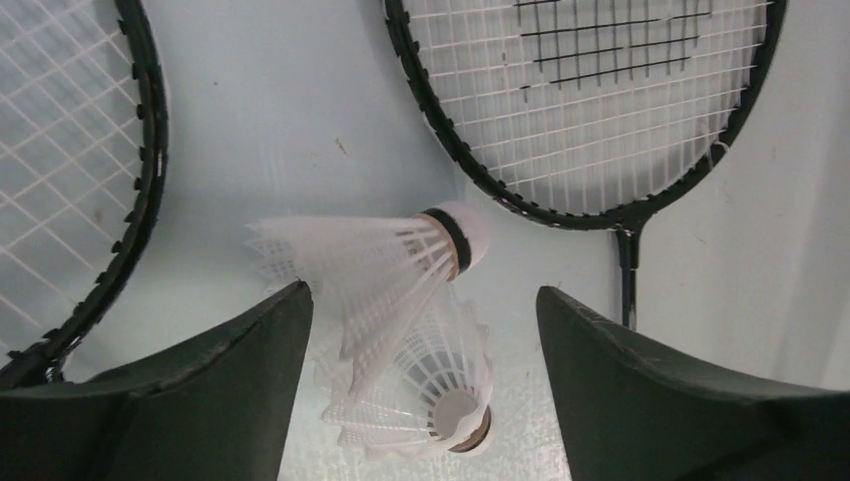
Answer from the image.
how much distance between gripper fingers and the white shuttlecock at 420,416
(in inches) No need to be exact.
approx 2 inches
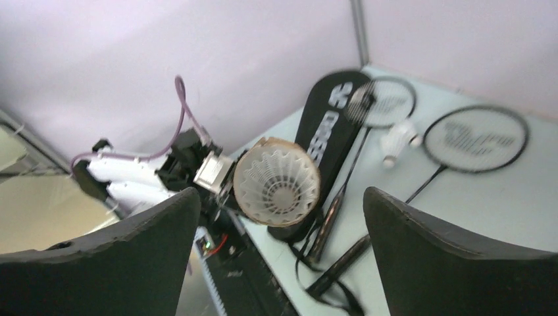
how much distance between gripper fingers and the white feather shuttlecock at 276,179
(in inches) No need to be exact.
approx 3 inches
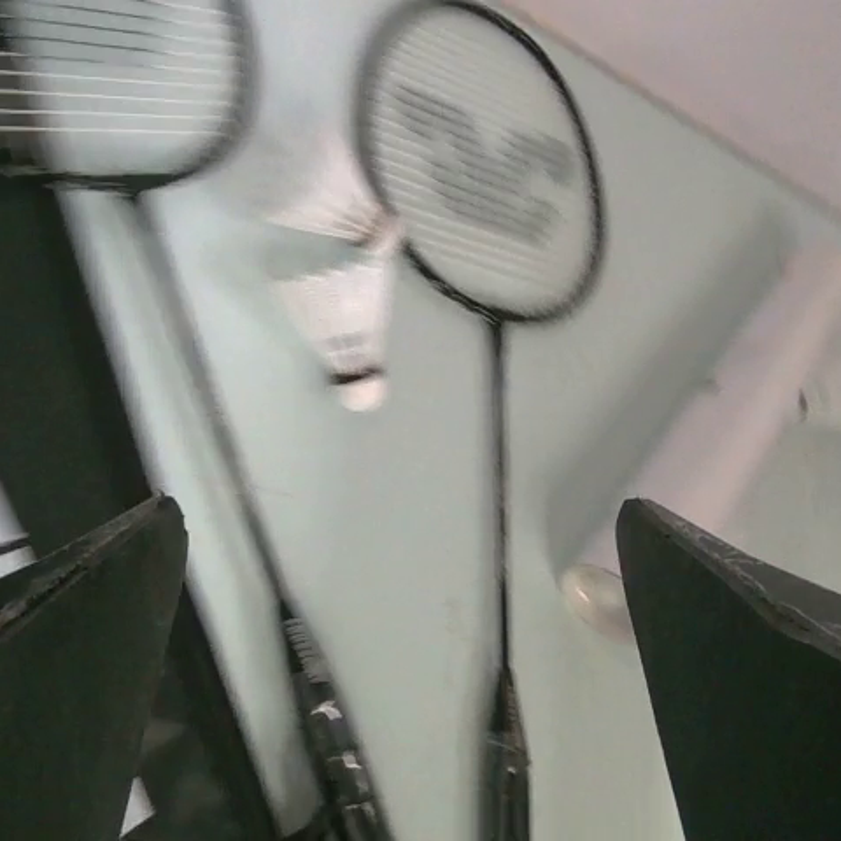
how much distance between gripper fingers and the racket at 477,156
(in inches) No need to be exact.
approx 16 inches
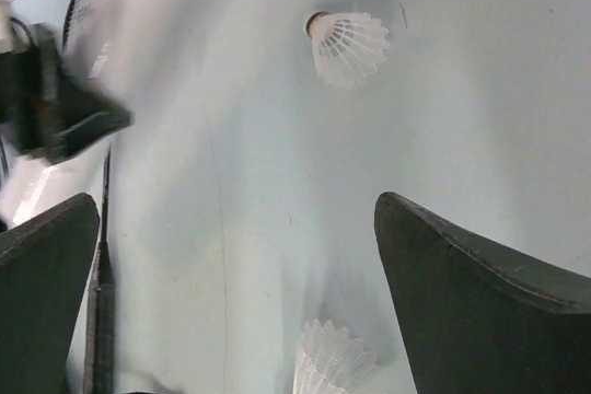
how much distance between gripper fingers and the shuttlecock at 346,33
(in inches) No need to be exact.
approx 12 inches
